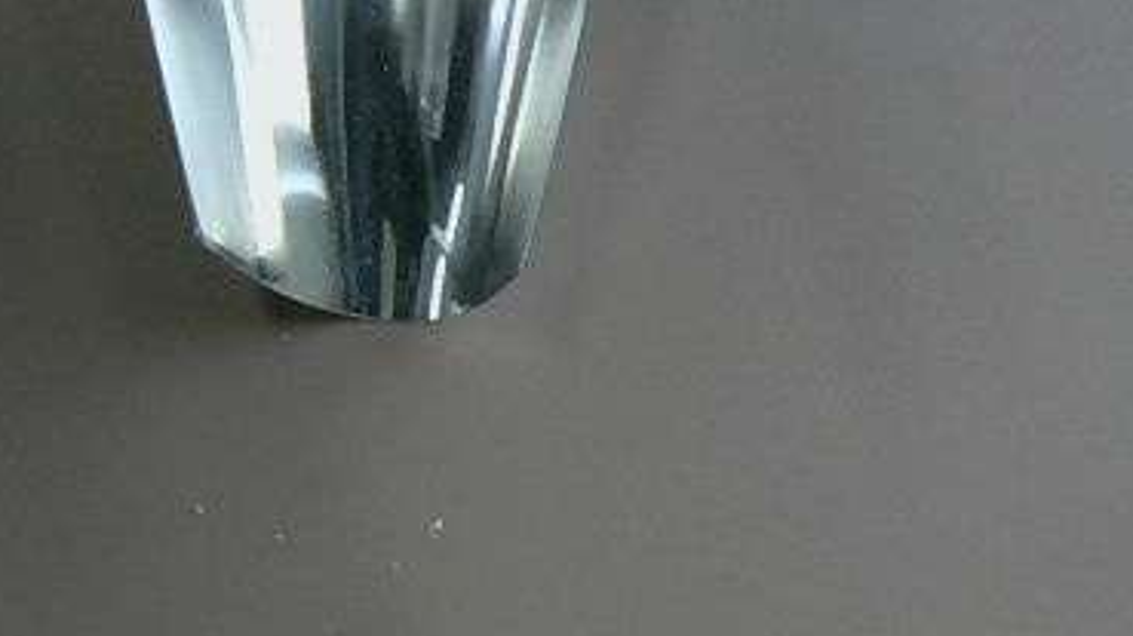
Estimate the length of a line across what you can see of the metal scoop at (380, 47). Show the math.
Actual span ≈ 8.4 cm
Edge pixels: (158, 47), (575, 47)
Span in pixels = 575 - 158 = 417 px
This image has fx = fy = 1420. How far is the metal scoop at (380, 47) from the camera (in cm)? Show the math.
Depth = focal length * actual span / span in pixels = 1420 * 8.4 / 417 = 28.6 cm
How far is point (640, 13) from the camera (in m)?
0.316
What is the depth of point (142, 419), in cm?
32.0
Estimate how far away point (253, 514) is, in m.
0.322
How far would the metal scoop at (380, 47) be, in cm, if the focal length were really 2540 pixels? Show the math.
Depth = focal length * actual span / span in pixels = 2540 * 8.4 / 417 = 51.2 cm
